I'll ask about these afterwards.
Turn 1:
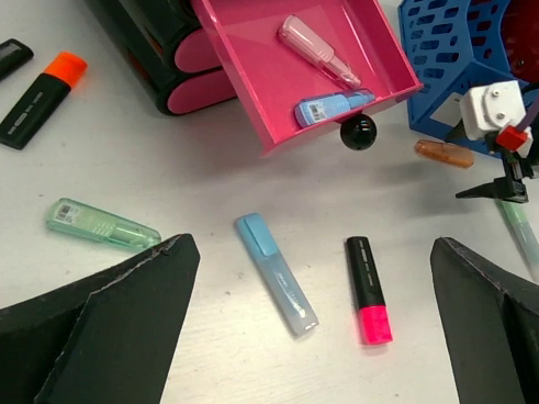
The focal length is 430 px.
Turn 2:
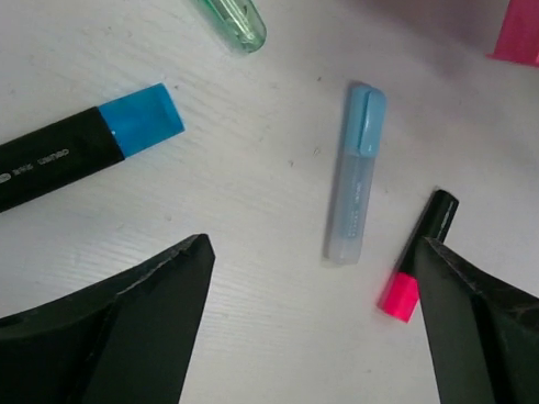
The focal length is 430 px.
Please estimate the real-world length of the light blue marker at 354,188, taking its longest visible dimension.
11.8 cm.
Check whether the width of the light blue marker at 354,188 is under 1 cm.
Nope.
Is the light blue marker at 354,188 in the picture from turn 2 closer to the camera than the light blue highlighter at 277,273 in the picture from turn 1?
Yep.
